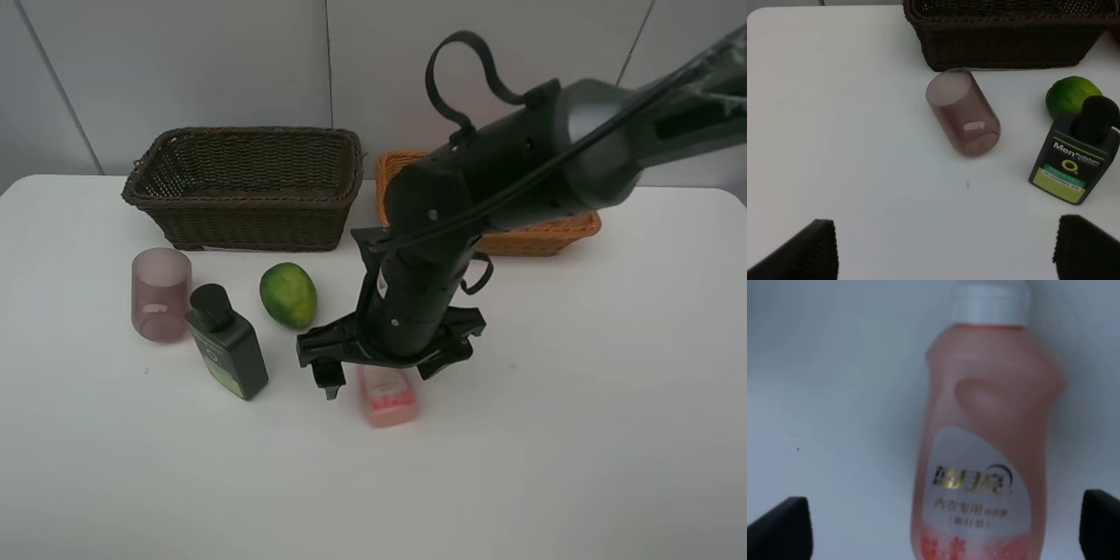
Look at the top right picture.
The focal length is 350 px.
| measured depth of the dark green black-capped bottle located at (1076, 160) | 0.343 m |
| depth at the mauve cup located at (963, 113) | 0.408 m |
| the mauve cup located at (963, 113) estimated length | 0.113 m |
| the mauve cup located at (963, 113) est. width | 0.061 m |
